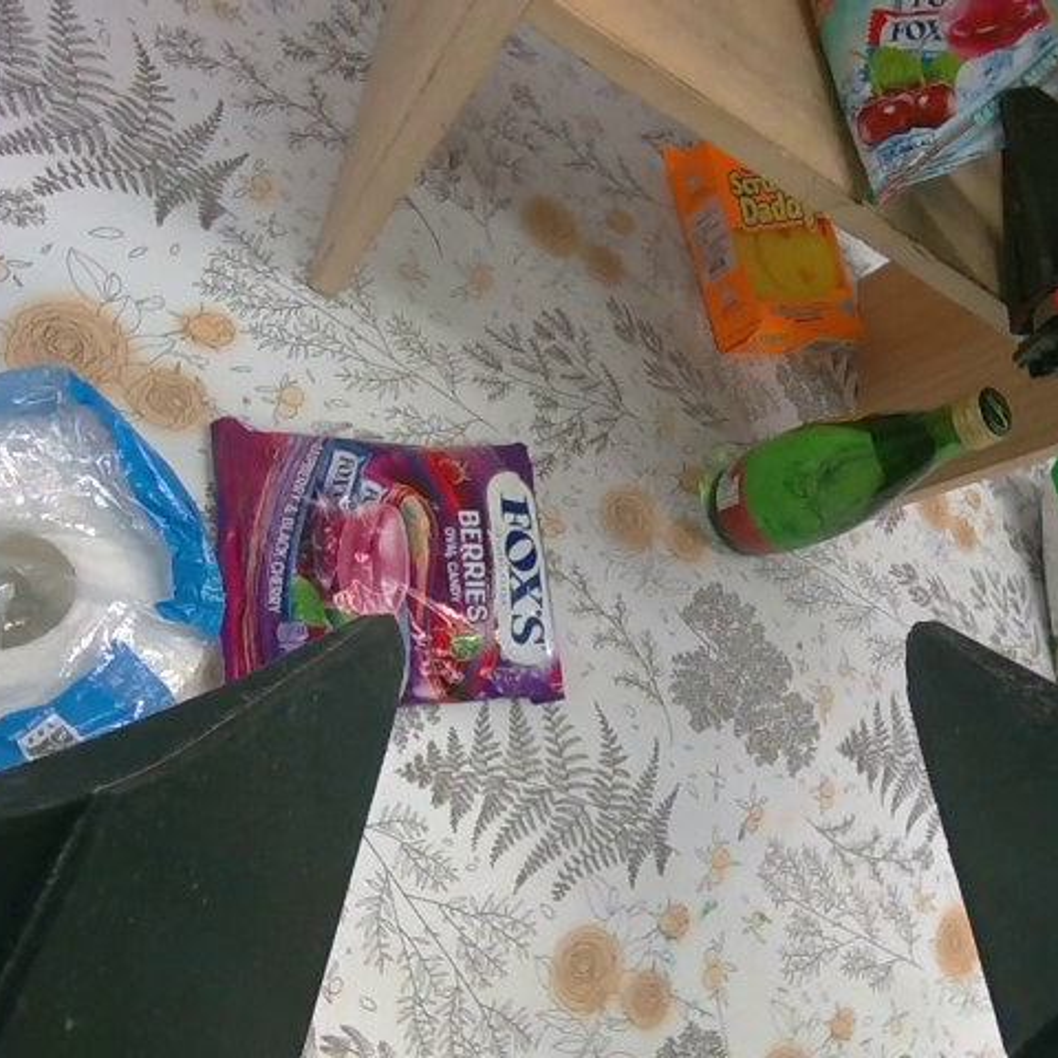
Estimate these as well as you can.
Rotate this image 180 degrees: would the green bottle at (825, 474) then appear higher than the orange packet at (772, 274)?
Yes

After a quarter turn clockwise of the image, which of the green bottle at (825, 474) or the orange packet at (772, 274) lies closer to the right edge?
The orange packet

